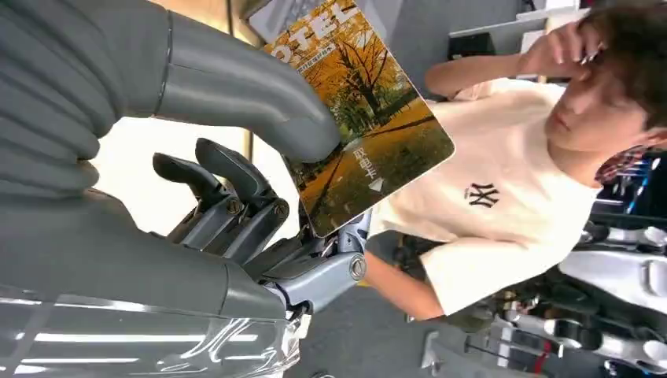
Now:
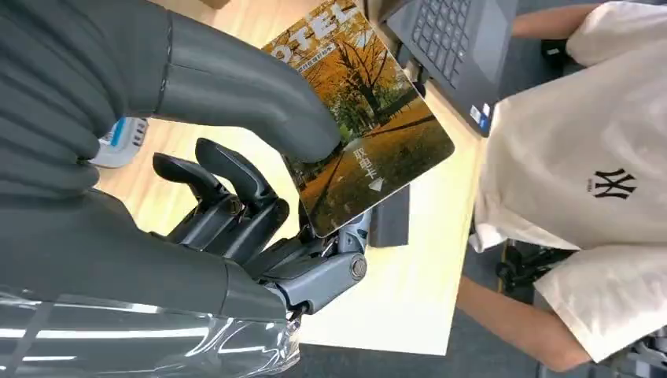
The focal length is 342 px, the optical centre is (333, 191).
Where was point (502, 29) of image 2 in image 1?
[387, 36]
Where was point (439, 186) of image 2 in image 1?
hidden
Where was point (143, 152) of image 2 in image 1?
out of view
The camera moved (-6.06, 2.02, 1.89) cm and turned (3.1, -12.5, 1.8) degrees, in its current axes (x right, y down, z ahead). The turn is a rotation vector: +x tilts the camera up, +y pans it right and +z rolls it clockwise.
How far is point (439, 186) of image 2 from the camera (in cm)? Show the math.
In image 1: hidden, so can't triangulate
Estimated depth ≈ 46.4 cm
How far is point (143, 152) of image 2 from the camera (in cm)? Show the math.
In image 1: out of view, so can't triangulate
Estimated depth ≈ 21.6 cm
